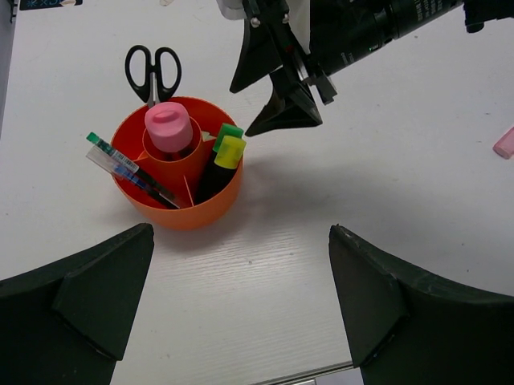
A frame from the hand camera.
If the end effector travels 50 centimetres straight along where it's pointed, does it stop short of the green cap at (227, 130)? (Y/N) N
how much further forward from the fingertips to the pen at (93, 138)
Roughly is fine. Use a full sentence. For the fingertips to be even with the pen at (93, 138), the arm must advance 16 centimetres.
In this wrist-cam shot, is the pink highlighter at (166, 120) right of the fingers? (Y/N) N
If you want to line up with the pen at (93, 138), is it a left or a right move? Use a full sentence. Horizontally, the pen at (93, 138) is offset from the gripper to the left.
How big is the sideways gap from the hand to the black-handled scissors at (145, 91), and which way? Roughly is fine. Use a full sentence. To line the gripper up with the black-handled scissors at (145, 91), it needs to move 12 centimetres left.
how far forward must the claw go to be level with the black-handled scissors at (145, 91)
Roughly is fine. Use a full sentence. The forward distance from the fingertips along the tool axis to the black-handled scissors at (145, 91) is 24 centimetres.
